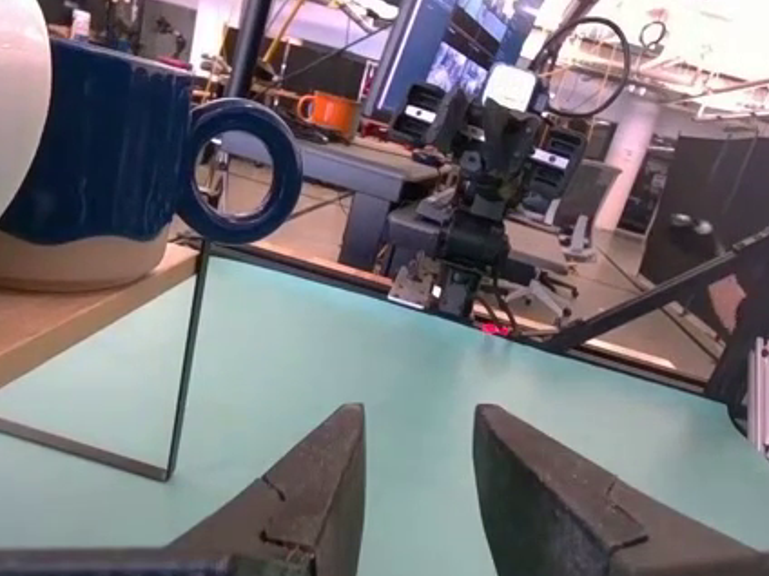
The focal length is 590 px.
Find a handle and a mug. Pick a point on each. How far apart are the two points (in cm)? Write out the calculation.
Handle: pixel (227, 115), depth ≈ 25.3 cm
Mug: pixel (78, 236), depth ≈ 21.3 cm
Gap across the image ≈ 7.4 cm
Depth gap = 25.3 - 21.3 = 4.0 cm
Distance = sqrt(gap across the image^2 + depth gap^2) = sqrt(7.4^2 + 4.0^2) = 8.4 cm
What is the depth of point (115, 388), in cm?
42.6
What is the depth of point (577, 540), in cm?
6.6
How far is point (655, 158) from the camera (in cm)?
345.8
